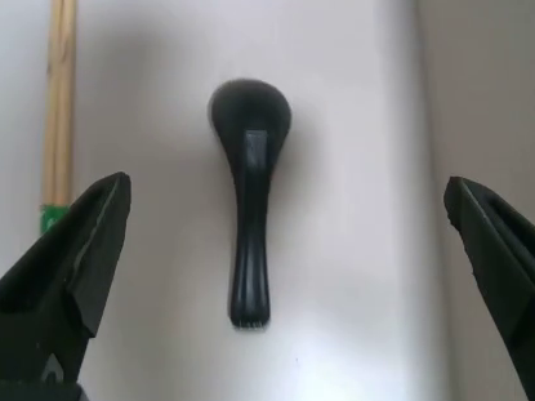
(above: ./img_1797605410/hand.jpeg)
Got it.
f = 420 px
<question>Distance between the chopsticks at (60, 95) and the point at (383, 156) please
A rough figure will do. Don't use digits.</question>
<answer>nineteen centimetres</answer>
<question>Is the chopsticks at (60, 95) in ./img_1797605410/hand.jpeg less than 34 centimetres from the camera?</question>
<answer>yes</answer>
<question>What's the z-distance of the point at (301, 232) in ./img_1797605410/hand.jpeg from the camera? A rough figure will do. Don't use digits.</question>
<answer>twenty-six centimetres</answer>
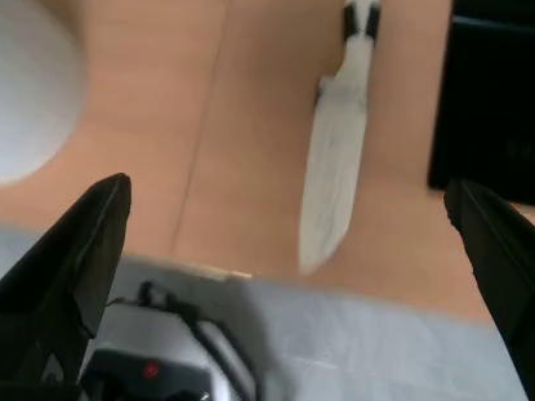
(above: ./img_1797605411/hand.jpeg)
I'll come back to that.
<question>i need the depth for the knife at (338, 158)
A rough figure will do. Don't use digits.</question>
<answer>thirty-five centimetres</answer>
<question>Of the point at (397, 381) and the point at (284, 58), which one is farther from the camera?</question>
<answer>the point at (397, 381)</answer>
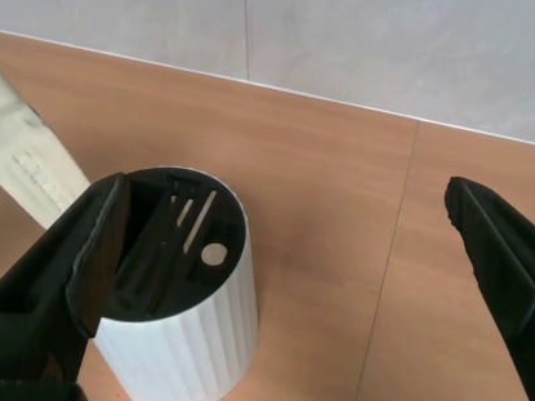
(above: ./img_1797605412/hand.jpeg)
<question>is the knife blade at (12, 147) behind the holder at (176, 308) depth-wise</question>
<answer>no</answer>
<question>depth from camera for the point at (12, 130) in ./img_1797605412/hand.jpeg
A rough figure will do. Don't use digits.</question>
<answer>twenty-four centimetres</answer>
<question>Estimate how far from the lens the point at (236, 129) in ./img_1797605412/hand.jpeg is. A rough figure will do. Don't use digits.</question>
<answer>seventy-three centimetres</answer>
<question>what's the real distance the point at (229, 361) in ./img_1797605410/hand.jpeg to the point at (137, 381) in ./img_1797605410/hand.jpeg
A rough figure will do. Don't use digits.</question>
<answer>five centimetres</answer>
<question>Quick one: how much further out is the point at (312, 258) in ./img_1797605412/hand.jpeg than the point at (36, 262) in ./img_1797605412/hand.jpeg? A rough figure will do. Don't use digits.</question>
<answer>forty-seven centimetres</answer>
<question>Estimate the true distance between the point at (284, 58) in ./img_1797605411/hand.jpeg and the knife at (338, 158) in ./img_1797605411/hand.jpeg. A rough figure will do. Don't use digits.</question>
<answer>eleven centimetres</answer>
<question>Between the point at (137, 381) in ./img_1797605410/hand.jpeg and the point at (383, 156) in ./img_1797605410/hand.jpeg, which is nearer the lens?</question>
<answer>the point at (137, 381) in ./img_1797605410/hand.jpeg</answer>
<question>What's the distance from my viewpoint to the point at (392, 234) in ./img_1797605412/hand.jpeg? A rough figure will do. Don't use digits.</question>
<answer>fifty-eight centimetres</answer>
